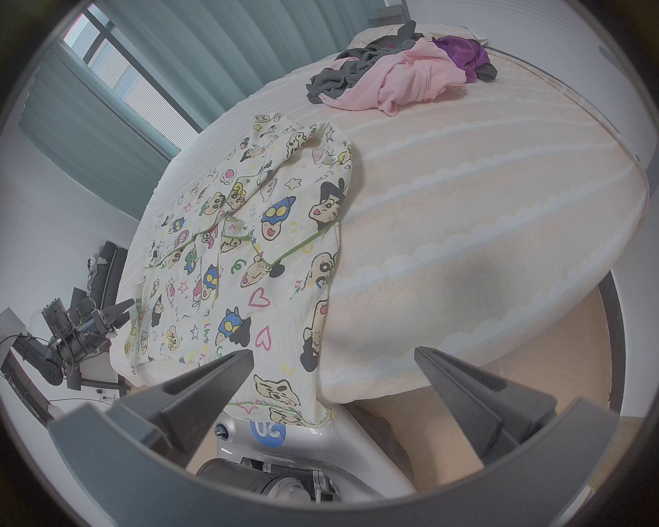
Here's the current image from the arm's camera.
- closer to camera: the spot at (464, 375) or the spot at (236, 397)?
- The spot at (464, 375).
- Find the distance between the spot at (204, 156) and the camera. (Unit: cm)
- Approx. 52cm.
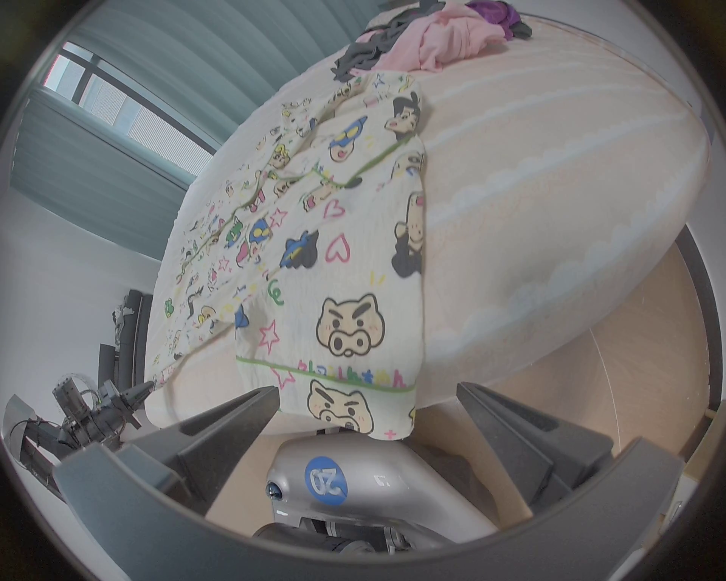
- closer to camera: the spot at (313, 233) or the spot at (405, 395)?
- The spot at (405, 395).
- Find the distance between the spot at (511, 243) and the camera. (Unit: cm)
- Approx. 9cm.
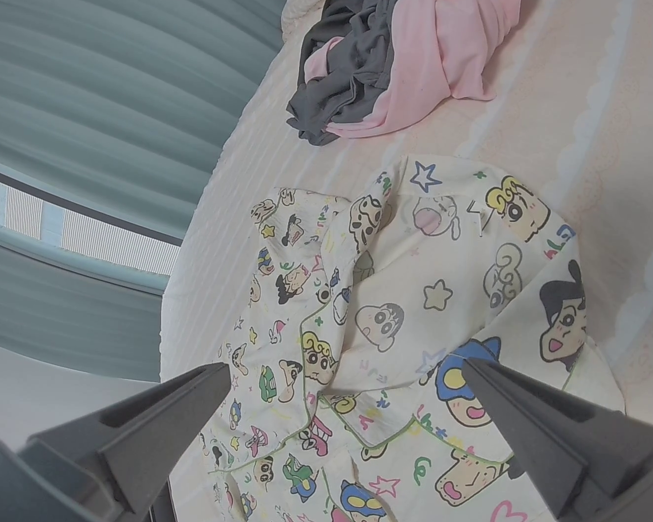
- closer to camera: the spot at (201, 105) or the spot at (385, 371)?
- The spot at (385, 371).
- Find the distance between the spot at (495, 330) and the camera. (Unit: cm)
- Approx. 12cm.
